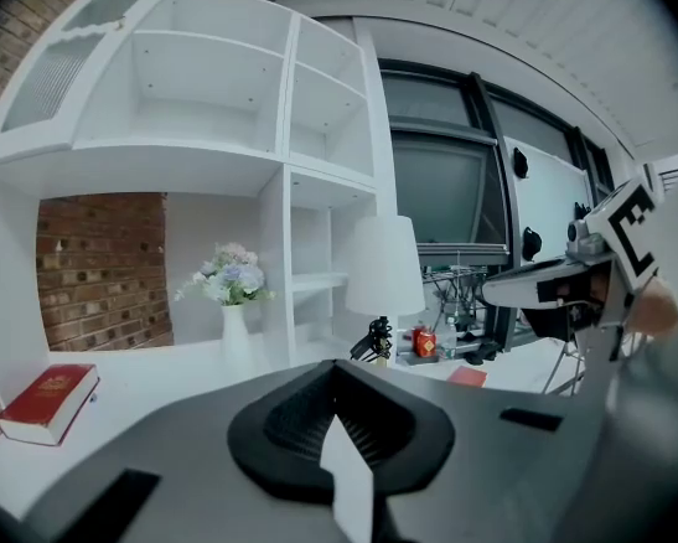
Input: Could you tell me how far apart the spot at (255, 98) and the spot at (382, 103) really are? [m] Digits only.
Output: 0.567
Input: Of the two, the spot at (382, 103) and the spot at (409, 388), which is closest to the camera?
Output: spot at (409, 388)
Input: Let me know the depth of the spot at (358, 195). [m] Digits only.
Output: 0.496
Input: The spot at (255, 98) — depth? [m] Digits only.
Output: 0.413
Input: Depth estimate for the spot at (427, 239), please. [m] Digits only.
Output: 1.154
